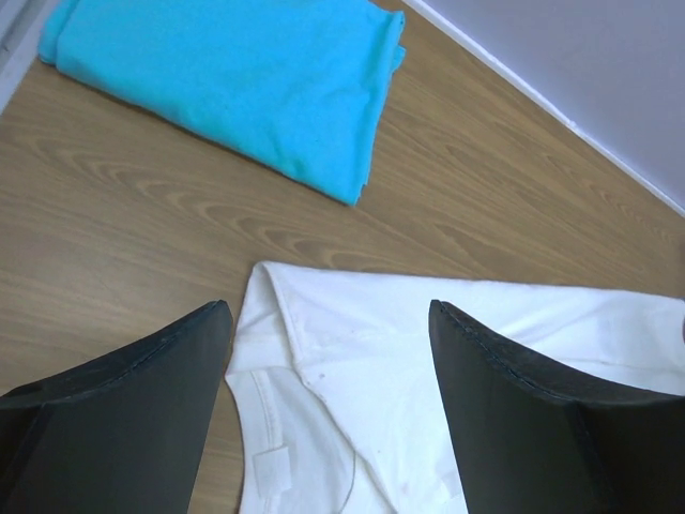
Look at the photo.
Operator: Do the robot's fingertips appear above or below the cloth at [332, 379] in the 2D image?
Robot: above
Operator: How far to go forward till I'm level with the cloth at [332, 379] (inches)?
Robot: roughly 2.4 inches
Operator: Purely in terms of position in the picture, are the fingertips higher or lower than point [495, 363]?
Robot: higher
